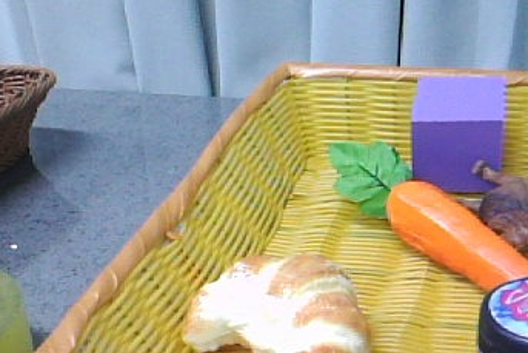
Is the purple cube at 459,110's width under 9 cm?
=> Yes
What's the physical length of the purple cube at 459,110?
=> 8.4 cm
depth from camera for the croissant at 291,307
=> 37.0 cm
